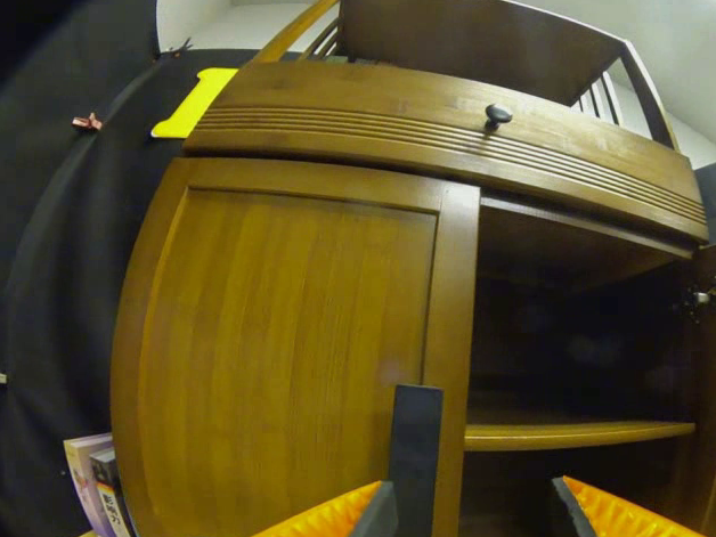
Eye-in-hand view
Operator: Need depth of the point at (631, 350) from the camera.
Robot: 39.1 cm
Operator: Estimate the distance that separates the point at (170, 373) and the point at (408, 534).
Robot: 21.5 cm
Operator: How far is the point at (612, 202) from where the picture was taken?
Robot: 28.9 cm
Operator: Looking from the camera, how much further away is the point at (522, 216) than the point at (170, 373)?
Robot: 6.5 cm
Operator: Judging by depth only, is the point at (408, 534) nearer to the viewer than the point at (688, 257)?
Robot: Yes
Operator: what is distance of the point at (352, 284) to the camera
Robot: 26.9 cm
